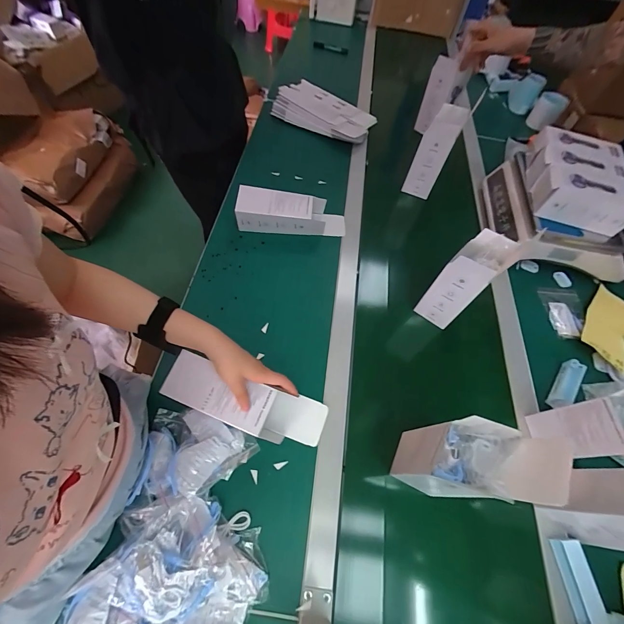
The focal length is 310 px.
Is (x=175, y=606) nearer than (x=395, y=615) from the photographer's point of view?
Yes

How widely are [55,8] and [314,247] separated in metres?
2.230

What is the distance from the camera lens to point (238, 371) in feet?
1.402

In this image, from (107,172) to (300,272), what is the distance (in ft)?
4.802

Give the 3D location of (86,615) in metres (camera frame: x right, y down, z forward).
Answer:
(-0.267, 0.359, 0.362)

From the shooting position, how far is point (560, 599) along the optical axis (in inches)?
16.62

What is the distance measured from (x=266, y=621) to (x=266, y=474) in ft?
0.540

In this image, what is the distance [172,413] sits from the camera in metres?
0.494

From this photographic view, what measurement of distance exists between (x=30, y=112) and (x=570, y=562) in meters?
2.391

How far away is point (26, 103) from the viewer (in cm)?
145.3

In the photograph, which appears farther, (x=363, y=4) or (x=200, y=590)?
(x=363, y=4)

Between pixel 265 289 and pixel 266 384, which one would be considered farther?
pixel 265 289

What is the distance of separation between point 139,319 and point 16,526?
24.0 centimetres

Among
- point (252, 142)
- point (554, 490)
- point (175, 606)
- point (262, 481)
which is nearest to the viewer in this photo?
point (554, 490)

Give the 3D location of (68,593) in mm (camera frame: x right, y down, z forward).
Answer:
(-290, 335, 364)

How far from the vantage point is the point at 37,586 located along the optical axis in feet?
1.053

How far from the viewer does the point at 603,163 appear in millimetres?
613

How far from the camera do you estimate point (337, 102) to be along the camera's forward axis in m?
0.920

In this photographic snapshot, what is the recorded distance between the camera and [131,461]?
408 millimetres

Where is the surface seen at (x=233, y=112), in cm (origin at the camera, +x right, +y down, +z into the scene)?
(-20.0, -50.9, 78.1)

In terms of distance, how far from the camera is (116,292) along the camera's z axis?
0.383 m

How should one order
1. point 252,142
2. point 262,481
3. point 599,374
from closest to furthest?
1. point 262,481
2. point 599,374
3. point 252,142

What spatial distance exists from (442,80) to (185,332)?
3.103ft
